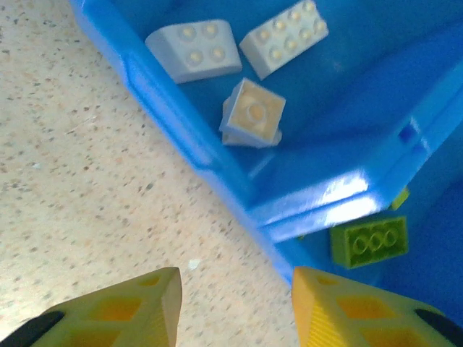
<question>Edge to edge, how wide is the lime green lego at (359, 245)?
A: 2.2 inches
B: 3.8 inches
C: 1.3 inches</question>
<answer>C</answer>
